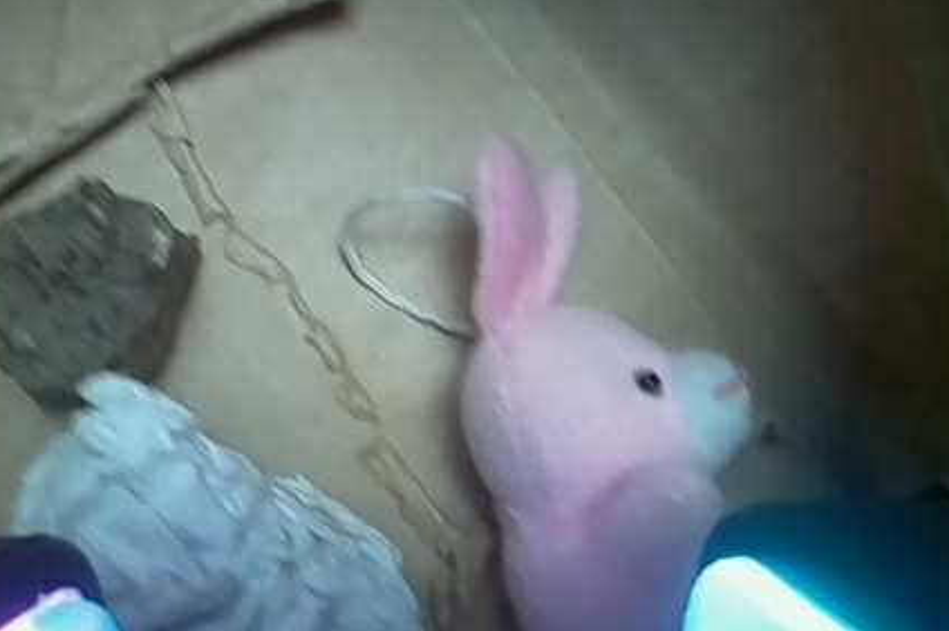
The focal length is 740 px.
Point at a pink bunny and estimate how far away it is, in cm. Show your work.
Pixel: (598, 432)
Edges: (466, 428), (741, 445)
Span in pixels = √((741 − 466)² + (445 − 428)²) = 276 px
Real span ≈ 3.8 cm
Depth = focal length × real span / span in pixels = 740 × 3.8 / 276 = 10.2 cm
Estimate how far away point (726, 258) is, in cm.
14.4
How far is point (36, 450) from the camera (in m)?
0.133
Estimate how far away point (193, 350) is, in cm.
13.7
